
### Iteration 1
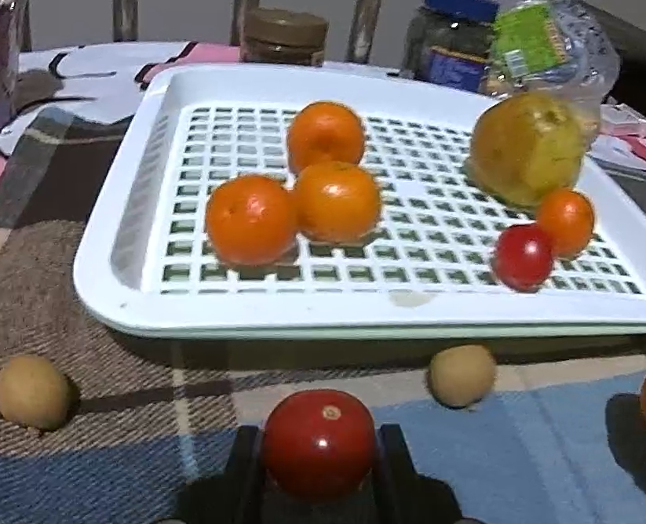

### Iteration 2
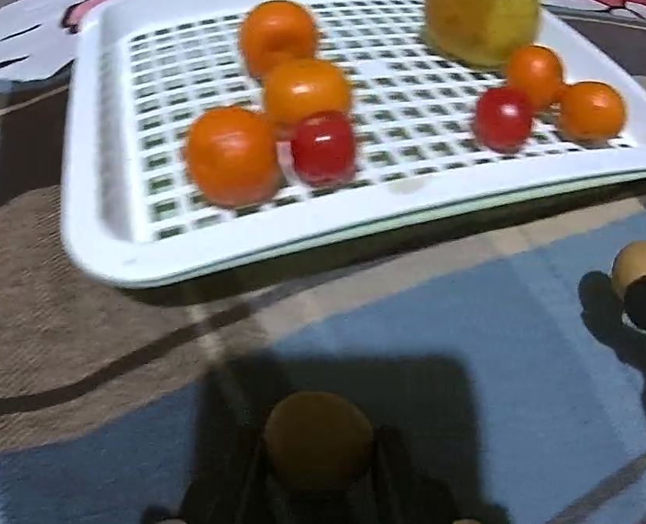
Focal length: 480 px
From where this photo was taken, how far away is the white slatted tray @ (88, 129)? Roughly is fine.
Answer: Roughly 18 cm
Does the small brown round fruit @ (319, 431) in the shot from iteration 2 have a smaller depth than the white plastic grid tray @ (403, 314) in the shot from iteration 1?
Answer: Yes
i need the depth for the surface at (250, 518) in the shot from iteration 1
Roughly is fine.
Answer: Roughly 9 cm
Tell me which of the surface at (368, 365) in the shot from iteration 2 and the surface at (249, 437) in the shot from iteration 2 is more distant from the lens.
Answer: The surface at (368, 365) in the shot from iteration 2
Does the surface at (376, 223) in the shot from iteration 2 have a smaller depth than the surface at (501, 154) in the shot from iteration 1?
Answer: Yes
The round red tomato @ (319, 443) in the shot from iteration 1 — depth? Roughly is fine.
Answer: Roughly 11 cm
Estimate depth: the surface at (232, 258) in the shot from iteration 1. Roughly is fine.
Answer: Roughly 19 cm
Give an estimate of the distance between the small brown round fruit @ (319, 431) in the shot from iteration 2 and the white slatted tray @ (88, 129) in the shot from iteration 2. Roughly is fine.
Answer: Roughly 16 cm
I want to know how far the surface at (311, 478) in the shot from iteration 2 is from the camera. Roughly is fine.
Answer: Roughly 10 cm
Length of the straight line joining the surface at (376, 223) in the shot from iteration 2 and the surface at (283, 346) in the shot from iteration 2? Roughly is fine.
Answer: Roughly 5 cm
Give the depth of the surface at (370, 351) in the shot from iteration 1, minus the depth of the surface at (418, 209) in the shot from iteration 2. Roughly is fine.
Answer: 3 cm
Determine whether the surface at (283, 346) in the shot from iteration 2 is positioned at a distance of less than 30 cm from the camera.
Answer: Yes
